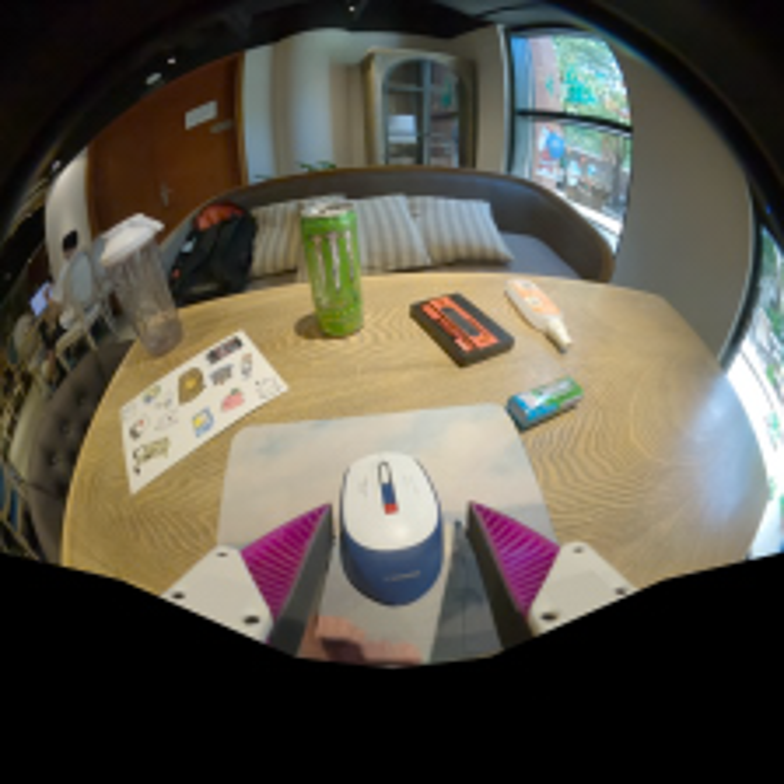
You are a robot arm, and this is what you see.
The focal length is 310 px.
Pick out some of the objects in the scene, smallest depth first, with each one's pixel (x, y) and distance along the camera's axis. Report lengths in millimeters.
white and blue computer mouse: [390, 523]; 167 mm
gray mouse pad: [274, 474]; 237 mm
green drink can: [327, 232]; 265 mm
sticker sheet: [225, 379]; 315 mm
black cassette tape: [467, 334]; 339 mm
white glue bottle: [523, 295]; 393 mm
black backpack: [215, 257]; 920 mm
striped pillow: [456, 232]; 982 mm
striped pillow: [386, 229]; 989 mm
striped pillow: [278, 229]; 1060 mm
gray sofa: [540, 229]; 1107 mm

